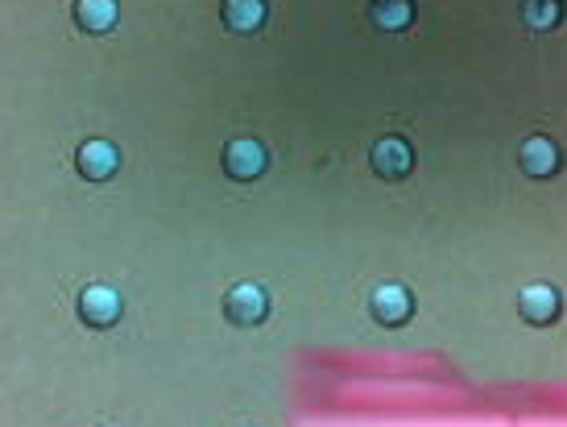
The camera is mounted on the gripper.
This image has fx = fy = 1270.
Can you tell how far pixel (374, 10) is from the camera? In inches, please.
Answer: 8.5 inches.
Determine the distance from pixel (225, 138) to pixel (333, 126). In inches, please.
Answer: I get 0.7 inches.
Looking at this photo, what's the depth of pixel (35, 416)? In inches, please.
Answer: Roughly 8.6 inches from the viewpoint.
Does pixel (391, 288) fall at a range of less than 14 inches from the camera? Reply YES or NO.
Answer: YES.
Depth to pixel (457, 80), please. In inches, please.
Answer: About 8.5 inches from the camera.
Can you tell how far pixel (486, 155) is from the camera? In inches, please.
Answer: Estimated at 8.5 inches.
